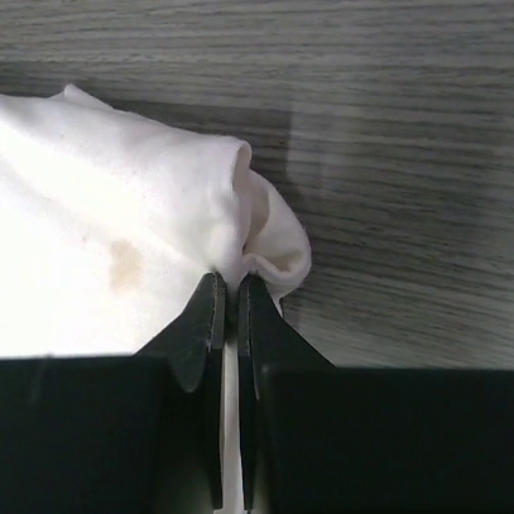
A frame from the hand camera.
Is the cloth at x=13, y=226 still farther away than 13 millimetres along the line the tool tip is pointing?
Yes
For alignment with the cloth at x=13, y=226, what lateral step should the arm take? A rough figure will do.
Best guess: 78 millimetres to the left.
